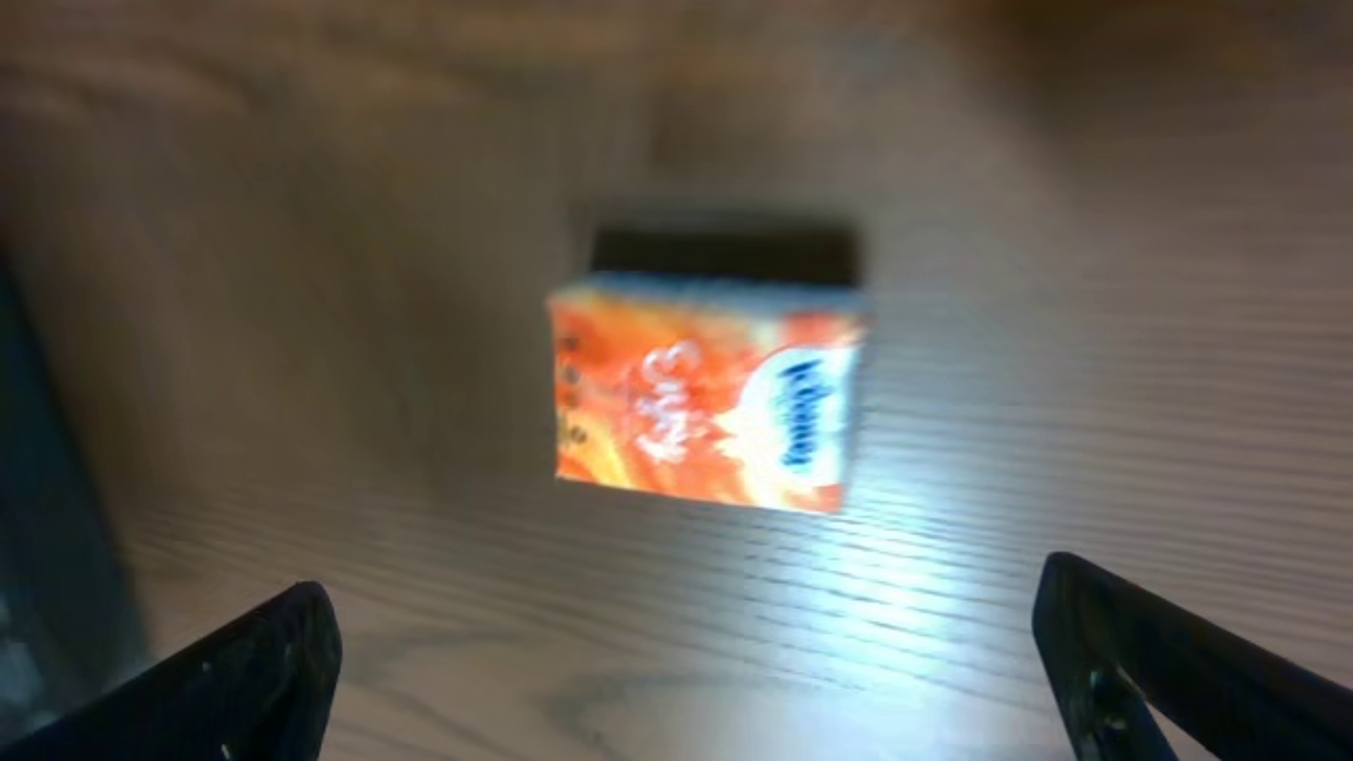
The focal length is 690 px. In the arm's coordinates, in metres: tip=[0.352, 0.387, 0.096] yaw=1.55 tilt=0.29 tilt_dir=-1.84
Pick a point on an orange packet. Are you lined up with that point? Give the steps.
Orange packet: at (702, 366)
Where the gripper would land: (759, 417)
Error right in the image: about -0.013 m
Error up in the image: about 0.012 m
Image right, in the arm's axes = (cos(yaw), sin(yaw)) = (cos(1.55), sin(1.55)) = (0.021, 1.000)
Image up, in the arm's axes = (-sin(yaw), cos(yaw)) = (-1.000, 0.021)
Move = error right * image right + error up * image up = -0.013 * (0.021, 1.000) + 0.012 * (-1.000, 0.021) = (-0.012, -0.013) m
New position = tip + move = (0.352, 0.387) + (-0.012, -0.013) = (0.340, 0.374) m
Length of the move = sqrt((-0.012)^2 + (-0.013)^2) = 0.018 m
Lined up (within 0.02 m)? 0.018 < 0.02, so yes
